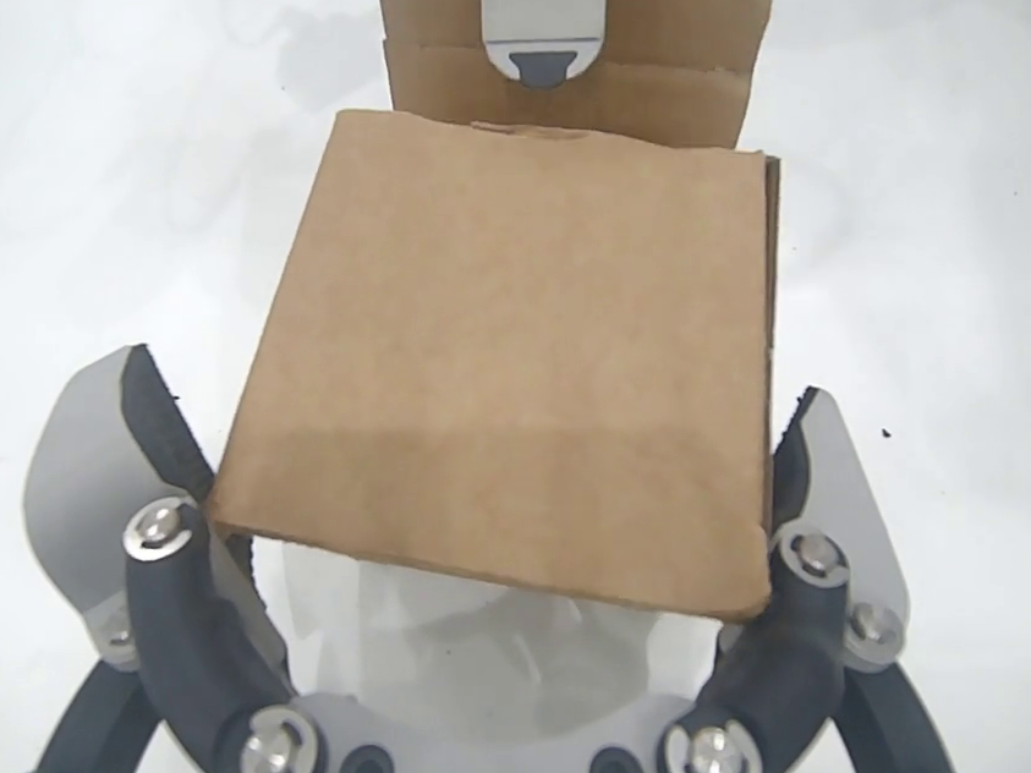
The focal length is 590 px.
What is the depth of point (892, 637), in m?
0.078
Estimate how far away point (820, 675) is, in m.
0.068
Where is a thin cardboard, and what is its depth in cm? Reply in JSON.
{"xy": [510, 368], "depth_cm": 8.9}
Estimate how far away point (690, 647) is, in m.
0.144
